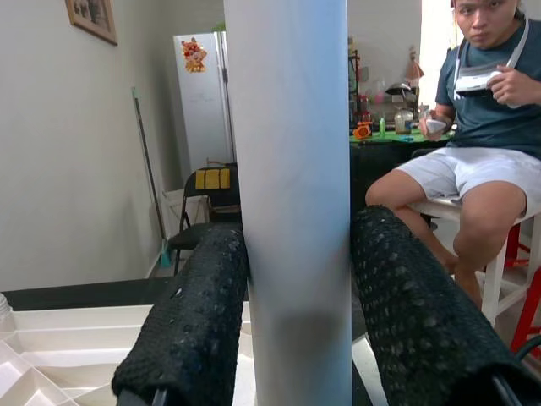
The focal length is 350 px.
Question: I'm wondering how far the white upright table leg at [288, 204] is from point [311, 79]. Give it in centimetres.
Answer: Around 3 cm.

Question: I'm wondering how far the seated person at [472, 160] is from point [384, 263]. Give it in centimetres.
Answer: Around 116 cm.

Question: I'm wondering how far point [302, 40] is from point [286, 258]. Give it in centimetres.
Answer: Around 5 cm.

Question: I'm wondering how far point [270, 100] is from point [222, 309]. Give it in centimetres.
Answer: Around 5 cm.

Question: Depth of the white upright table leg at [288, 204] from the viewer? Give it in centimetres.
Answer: Around 8 cm.

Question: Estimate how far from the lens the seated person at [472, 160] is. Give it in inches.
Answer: Around 42 in.

